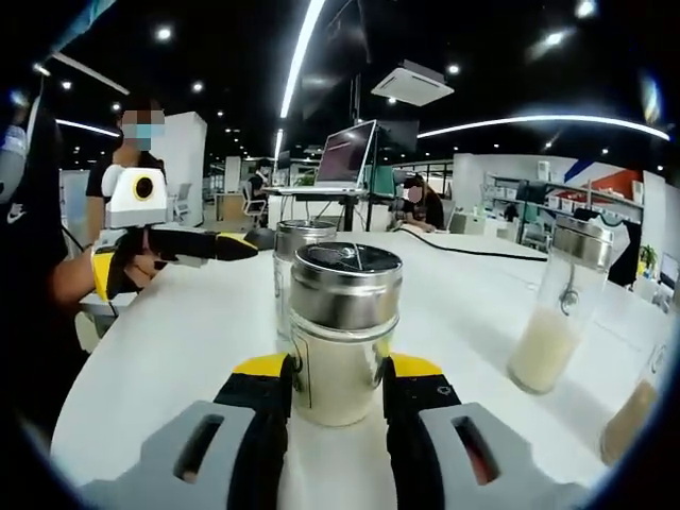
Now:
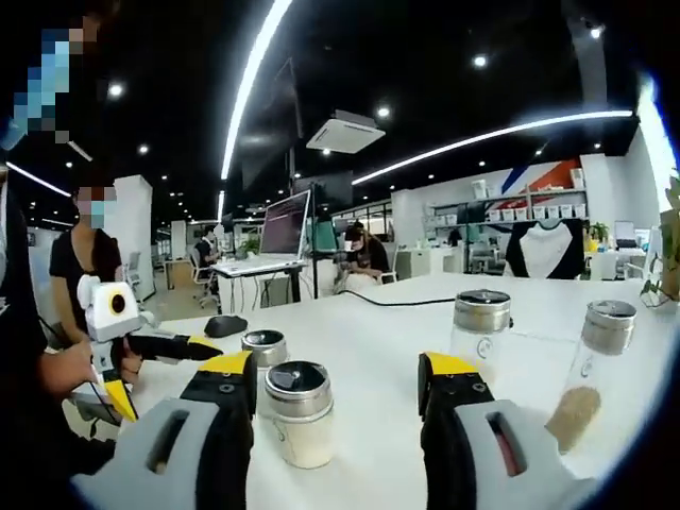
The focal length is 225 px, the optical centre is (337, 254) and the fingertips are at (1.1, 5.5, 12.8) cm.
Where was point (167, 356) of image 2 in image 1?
[190, 255]
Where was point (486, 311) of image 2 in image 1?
[591, 233]
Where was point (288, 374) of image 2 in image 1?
[335, 251]
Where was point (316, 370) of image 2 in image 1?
[385, 251]
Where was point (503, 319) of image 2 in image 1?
[607, 253]
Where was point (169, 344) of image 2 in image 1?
[195, 239]
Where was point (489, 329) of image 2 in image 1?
[592, 260]
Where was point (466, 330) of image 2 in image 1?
[566, 256]
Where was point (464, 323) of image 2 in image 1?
[565, 245]
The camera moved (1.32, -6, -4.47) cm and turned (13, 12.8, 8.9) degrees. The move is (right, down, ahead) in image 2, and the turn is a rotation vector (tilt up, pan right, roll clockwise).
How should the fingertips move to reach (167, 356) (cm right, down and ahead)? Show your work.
Match in image 1: (190, 255)
Lens distortion: too large to triangulate
Depth by eye ≈ 19.9 cm
Right of the camera ≈ -21.3 cm
Down from the camera ≈ 12.8 cm
Offset = (right, down, depth) - fingertips = (-21.3, 12.8, 19.9) - (1.1, 5.5, 12.8) = (-22.4, 7.3, 7.1) cm
Between the fingers? no
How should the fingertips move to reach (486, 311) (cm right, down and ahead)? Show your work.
Match in image 1: (591, 233)
Lens distortion: too large to triangulate
Depth by eye ≈ 14.3 cm
Right of the camera ≈ 11.6 cm
Down from the camera ≈ 4.5 cm
Offset = (right, down, depth) - fingertips = (11.6, 4.5, 14.3) - (1.1, 5.5, 12.8) = (10.5, -1.0, 1.5) cm
Between the fingers? no
